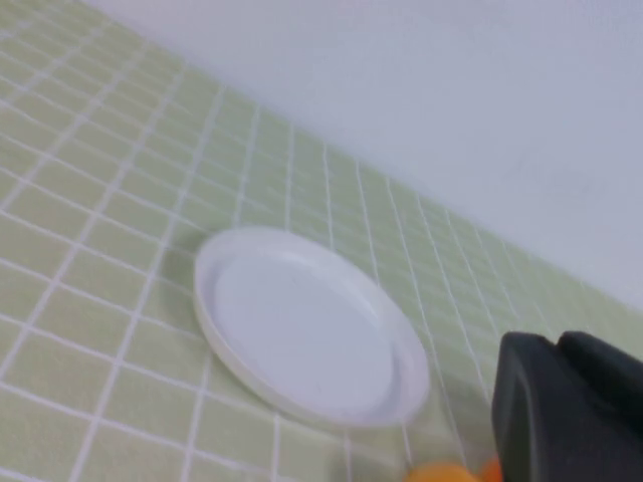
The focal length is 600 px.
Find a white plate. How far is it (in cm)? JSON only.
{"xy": [295, 320], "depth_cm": 43.3}
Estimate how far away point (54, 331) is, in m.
0.318
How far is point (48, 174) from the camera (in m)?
0.415
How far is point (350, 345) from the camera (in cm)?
44.4
